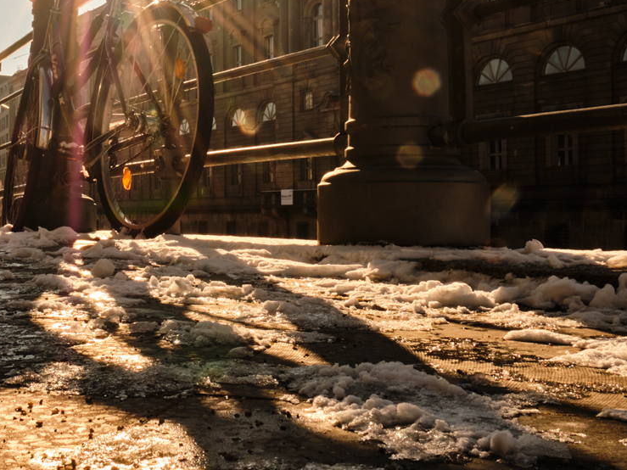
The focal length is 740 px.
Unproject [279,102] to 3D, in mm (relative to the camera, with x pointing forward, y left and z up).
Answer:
(31316, 1445, 5664)

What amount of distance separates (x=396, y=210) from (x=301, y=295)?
108cm

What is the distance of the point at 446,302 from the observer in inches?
90.6

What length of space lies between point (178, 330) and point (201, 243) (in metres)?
2.28

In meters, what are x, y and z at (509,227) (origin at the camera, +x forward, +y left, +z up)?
(25.74, -6.49, 0.28)

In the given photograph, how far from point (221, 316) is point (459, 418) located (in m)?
0.99

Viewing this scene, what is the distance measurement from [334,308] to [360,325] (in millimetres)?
244

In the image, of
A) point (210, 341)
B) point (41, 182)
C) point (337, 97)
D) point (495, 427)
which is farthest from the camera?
point (41, 182)

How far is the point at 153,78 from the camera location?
4.15 m

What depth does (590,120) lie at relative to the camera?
2.78 metres

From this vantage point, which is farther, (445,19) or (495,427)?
(445,19)

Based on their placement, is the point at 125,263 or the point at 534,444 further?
the point at 125,263

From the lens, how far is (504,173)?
2570 centimetres

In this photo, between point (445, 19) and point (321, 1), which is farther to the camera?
point (321, 1)

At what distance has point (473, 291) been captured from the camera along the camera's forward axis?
2361 millimetres

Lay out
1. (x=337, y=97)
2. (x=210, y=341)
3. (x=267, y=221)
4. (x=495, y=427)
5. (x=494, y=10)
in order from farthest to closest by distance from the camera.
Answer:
(x=267, y=221)
(x=337, y=97)
(x=494, y=10)
(x=210, y=341)
(x=495, y=427)

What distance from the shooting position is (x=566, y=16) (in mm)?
24819

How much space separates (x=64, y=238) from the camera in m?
4.14

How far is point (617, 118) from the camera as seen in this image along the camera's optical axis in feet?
8.88

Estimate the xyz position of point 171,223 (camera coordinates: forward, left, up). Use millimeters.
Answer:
(4126, 800, 64)

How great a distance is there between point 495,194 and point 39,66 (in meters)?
22.5

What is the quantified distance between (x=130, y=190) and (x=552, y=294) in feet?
9.51

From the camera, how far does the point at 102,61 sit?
15.2ft
